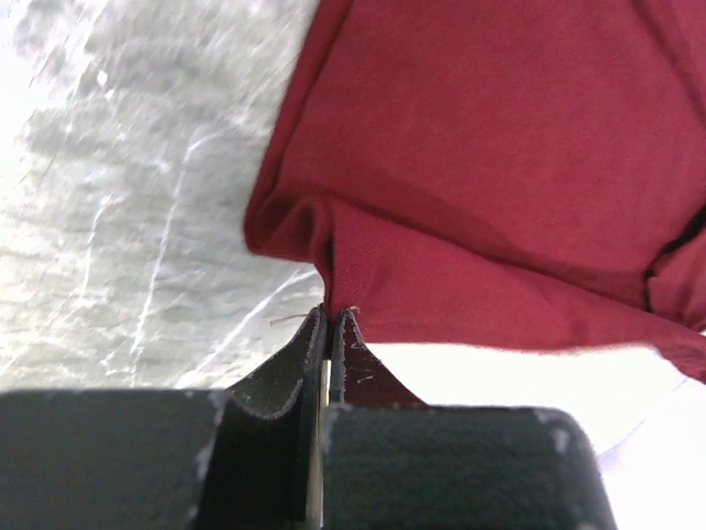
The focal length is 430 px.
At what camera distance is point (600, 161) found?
0.246 meters

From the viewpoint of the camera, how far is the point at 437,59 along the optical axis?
6.46 inches

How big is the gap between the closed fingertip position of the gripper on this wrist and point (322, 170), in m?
0.059

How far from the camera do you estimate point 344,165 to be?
0.170 metres

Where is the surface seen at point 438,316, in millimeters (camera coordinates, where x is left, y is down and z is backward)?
(-47, 26, -234)

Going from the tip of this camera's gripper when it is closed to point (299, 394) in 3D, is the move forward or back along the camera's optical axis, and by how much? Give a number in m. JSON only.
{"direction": "back", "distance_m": 0.073}

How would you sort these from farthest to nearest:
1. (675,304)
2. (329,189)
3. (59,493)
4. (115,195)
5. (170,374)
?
(675,304) → (170,374) → (329,189) → (115,195) → (59,493)

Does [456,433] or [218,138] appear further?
[218,138]

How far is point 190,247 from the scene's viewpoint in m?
0.165

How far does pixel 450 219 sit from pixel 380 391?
150 mm

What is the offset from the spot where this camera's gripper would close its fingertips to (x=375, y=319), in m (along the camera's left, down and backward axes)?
(-0.018, 0.007, -0.060)

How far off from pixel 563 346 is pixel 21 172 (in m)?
0.328

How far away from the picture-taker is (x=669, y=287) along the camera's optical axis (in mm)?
381

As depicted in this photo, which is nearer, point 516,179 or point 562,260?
point 516,179

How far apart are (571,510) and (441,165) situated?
178 mm

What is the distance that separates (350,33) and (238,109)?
4.5 centimetres

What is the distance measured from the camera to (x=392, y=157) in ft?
0.586

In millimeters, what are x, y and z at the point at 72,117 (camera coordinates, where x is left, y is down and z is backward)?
(82, -44, -125)

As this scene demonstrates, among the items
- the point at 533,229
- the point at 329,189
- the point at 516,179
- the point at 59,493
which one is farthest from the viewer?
the point at 533,229

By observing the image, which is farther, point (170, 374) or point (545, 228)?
point (545, 228)

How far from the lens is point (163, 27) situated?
12.3cm

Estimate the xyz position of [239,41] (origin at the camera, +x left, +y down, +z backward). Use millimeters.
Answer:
(35, -71, -134)

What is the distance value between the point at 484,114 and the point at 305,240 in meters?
0.097

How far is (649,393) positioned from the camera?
61.6cm

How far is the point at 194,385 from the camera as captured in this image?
0.675 feet

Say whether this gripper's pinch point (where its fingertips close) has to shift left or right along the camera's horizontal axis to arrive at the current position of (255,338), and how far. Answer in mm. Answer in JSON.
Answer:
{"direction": "left", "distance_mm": 40}

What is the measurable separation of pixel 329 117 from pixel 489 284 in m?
0.136
